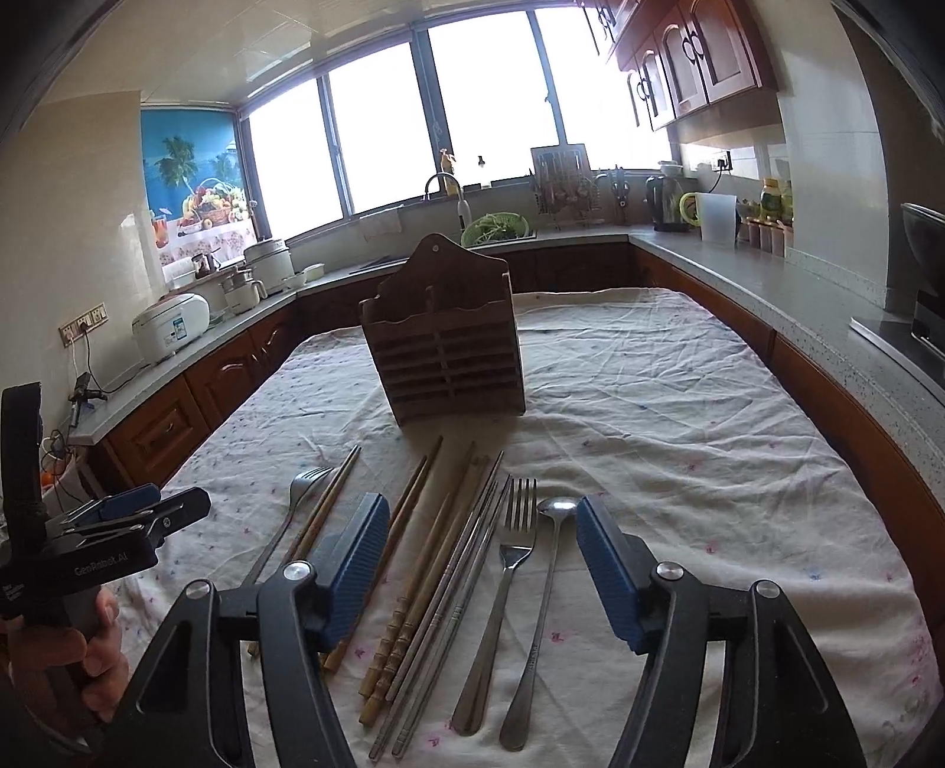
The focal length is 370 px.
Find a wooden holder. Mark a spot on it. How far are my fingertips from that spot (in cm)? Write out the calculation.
Where the fingertips would meet: pixel (483, 505), depth ≈ 12.9 cm
Wooden holder: pixel (443, 349), depth ≈ 34.4 cm
Forward = object depth - fingertip depth = 34.4 - 12.9 = 21.5 cm
Right of the fingertips ≈ -3.6 cm
Down from the fingertips ≈ -9.0 cm
Straight-line distance = sqrt(forward^2 + right^2 + down^2) = sqrt(21.5^2 + (-3.6)^2 + (-9.0)^2) = 23.6 cm
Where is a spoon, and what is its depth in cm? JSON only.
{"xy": [544, 596], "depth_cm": 19.1}
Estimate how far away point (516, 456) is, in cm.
30.9
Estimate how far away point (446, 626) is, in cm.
18.5
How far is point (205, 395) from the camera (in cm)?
96.8
